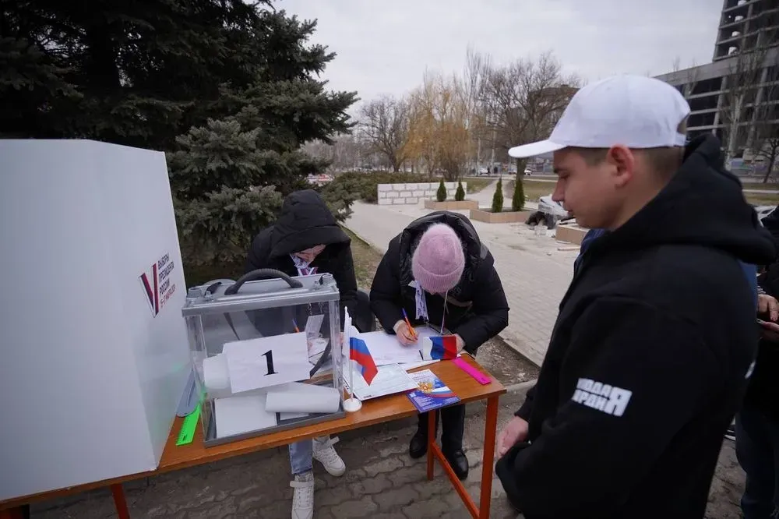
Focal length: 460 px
Query: For my lab report, what is the width of the transparent ballot box at pixel 266,353? Round it. Say it as you would aloud.
Result: Fourteen inches
Query: What size is the white baseball cap at pixel 616,118 along its longest edge? Round it. Say it as you would aloud.
Result: Eleven inches
Query: Roughly how long would you say the ballot box lid at pixel 259,292 is? Round it. Say it as you would aloud.
Result: Thirteen inches
Query: Along its longest axis, how long is the paper with number 1 at pixel 267,361? Round it. Say it as you would aloud.
Result: Seven inches
